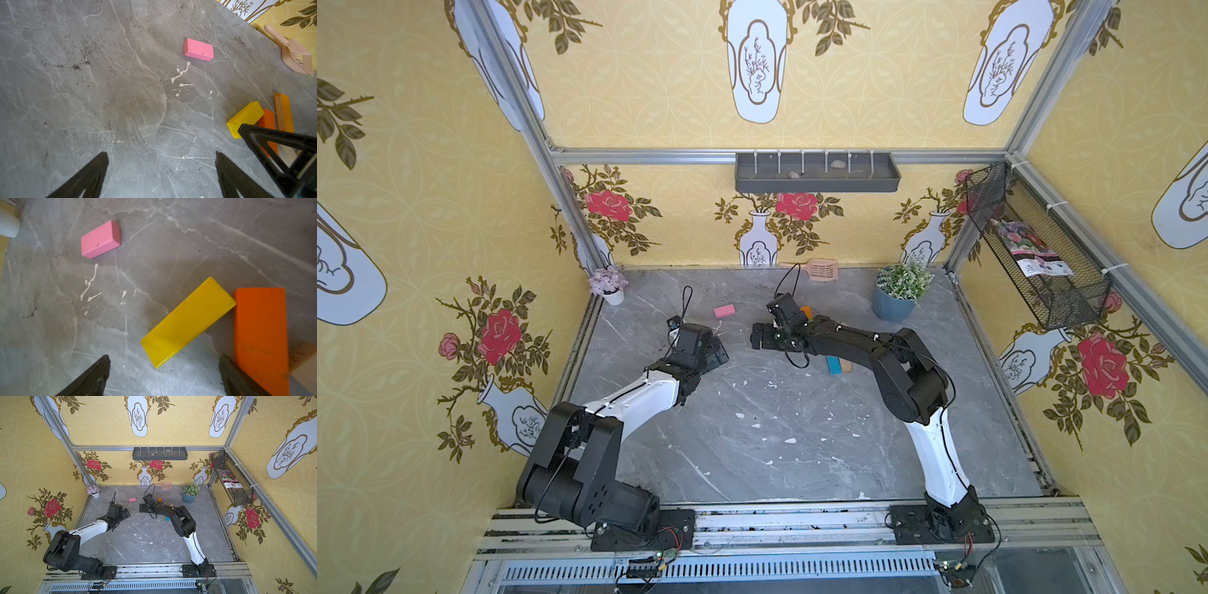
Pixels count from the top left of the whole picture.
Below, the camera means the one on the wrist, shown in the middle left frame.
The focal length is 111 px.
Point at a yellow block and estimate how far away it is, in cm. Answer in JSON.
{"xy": [188, 322], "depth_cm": 9.3}
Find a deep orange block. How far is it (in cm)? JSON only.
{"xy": [260, 328], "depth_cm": 8.0}
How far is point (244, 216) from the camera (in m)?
0.108
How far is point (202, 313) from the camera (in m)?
0.090
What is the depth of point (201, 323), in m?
0.089
